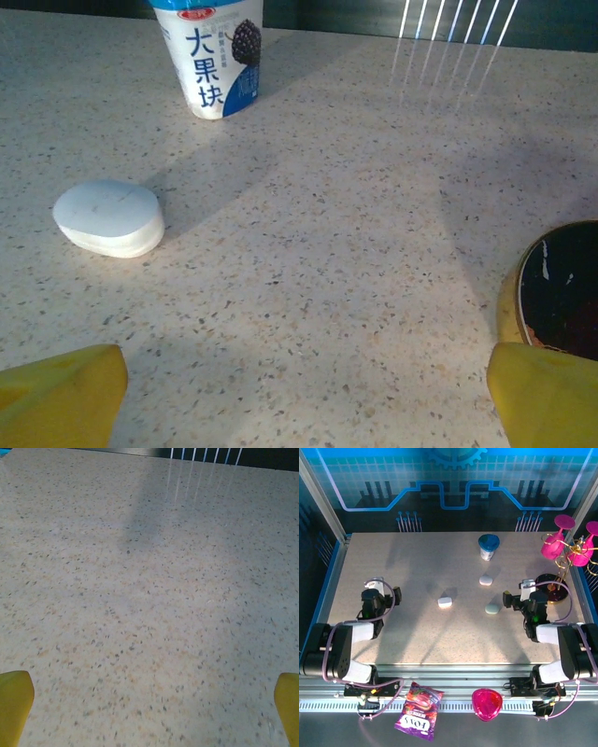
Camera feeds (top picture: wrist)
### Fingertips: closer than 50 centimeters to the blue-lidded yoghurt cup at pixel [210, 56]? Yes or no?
Yes

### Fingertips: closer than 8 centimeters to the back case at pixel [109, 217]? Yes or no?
No

